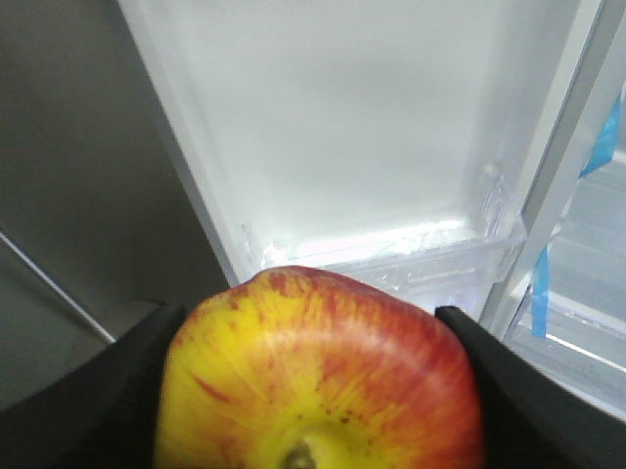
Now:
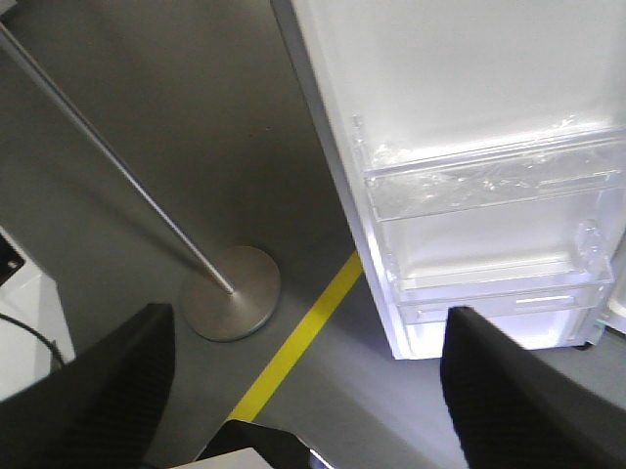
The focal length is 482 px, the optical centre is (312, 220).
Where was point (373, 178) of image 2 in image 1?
hidden
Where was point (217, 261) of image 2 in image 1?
[115, 322]
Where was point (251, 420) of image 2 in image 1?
out of view
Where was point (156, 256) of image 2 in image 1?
[46, 318]
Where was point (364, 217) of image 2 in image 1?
hidden
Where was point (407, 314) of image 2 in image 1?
hidden
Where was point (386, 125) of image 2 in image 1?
[273, 227]
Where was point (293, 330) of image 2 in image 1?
hidden
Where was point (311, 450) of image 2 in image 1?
out of view
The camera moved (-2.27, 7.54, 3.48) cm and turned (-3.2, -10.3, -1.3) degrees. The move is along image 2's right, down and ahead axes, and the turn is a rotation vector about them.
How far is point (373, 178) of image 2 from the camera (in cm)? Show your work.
Same point in image 1: hidden, so can't triangulate
Estimated depth ≈ 45.2 cm
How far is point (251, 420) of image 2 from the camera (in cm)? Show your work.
Same point in image 1: out of view, so can't triangulate
Estimated depth ≈ 112.9 cm
